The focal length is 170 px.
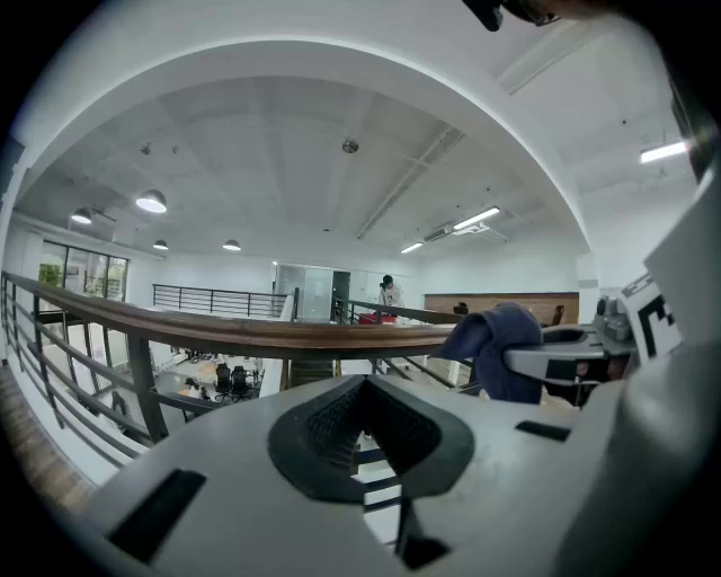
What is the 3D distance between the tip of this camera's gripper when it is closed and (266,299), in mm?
6993

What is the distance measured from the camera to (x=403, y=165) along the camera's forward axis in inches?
108.68

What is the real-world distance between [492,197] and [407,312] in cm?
359.3

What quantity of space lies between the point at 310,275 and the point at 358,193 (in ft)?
16.78

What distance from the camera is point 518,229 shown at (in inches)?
129.29

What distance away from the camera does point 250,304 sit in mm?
5717

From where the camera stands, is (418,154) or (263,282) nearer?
(418,154)

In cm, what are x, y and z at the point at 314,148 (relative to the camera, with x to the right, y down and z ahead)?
(-88.7, -256.1, 248.0)

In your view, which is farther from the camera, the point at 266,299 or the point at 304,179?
the point at 266,299

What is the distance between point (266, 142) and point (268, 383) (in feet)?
14.00

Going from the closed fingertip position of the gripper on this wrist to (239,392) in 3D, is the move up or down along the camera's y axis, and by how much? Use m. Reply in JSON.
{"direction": "down", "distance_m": 3.478}

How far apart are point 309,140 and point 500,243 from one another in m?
5.08

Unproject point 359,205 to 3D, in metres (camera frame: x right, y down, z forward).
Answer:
(-0.119, -2.371, 4.482)

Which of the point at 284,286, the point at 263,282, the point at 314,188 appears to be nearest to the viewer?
the point at 314,188

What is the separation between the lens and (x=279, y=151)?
2.48 metres

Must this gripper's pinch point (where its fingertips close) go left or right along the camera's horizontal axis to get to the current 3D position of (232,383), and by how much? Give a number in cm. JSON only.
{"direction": "left", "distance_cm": 457.8}

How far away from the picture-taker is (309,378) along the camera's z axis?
433.2 cm

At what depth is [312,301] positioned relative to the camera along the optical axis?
26.166ft

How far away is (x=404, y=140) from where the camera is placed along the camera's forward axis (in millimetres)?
2168

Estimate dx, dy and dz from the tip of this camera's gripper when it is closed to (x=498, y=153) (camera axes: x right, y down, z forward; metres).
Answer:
(2.122, -2.221, 1.723)

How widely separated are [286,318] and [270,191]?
3.50m

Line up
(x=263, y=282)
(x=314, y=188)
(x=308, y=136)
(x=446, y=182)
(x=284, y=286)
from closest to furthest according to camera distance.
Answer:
1. (x=308, y=136)
2. (x=446, y=182)
3. (x=314, y=188)
4. (x=263, y=282)
5. (x=284, y=286)

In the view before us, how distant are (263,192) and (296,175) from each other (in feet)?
4.22

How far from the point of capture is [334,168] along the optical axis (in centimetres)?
303.1

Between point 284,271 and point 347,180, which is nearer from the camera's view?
point 347,180

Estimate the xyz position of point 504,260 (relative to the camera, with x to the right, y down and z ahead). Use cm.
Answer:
(373.2, -78.2, 376.4)

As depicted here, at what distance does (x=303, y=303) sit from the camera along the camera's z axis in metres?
7.82
